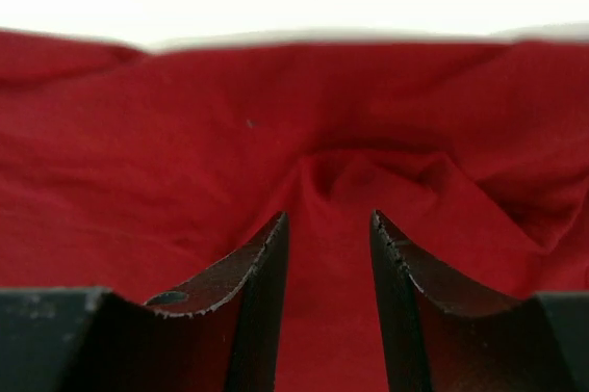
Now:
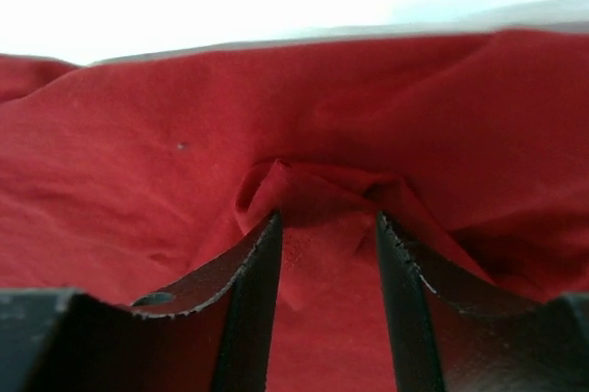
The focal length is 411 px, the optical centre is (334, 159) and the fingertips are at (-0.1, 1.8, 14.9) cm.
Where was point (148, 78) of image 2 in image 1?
[227, 65]
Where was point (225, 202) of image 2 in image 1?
[279, 180]
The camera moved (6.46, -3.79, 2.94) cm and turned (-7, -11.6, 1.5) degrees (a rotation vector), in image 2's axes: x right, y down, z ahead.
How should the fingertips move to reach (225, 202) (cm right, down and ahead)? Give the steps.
Same point in image 1: (279, 180)
Lens distortion: small
Without the rotation = (279, 180) rotated by (7, 11.6, -1.5) degrees = (363, 130)
Parallax in x = 363 - 225 = 138 px
Pixels from centre = 363 - 334 = 29 px
Depth = (focal length * move right - pixels from centre * move ahead) / parallax = (411 * 6.46 - 29 * 2.94) / 138 = (2655.06 - 85.26) / 138 = 2569.8 / 138 = 18.6 cm
Right of the camera = (x - centre x) * depth / focal length = (225 - 334) * 18.6 / 411 = -4.9 cm
Down from the camera = (y - centre y) * depth / focal length = (202 - 159) * 18.6 / 411 = 1.9 cm
Offset = (right, down, depth) - fingertips = (-4.9, 1.9, 18.6) - (-0.1, 1.8, 14.9) = (-4.8, 0.1, 3.7) cm
Between the fingers? no
